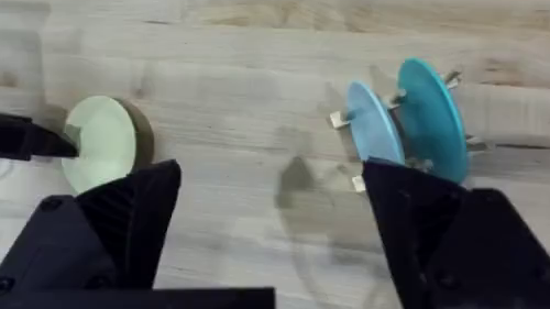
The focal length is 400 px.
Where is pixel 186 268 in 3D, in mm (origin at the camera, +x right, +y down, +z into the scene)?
(-97, 126, 445)

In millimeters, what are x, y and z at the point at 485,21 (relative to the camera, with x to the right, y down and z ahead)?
(210, -133, 400)

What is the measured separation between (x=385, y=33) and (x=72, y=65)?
36.3 cm

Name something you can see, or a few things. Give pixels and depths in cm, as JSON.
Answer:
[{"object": "cream-yellow plate", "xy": [101, 140], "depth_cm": 46.2}]

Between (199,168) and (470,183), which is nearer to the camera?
(470,183)

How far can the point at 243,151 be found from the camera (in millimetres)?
438

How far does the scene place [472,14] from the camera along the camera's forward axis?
40.2 cm

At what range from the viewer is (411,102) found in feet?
1.21

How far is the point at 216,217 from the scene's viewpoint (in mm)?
441

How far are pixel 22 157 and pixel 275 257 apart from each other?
0.28m

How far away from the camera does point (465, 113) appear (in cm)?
40.1

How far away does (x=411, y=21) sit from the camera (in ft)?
1.35

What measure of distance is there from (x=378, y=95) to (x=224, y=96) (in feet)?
0.54

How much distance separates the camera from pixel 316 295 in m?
0.42

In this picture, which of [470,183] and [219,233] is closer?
[470,183]

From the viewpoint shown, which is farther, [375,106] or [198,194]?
[198,194]

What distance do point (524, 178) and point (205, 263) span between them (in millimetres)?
334

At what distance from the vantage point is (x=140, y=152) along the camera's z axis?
1.499 ft
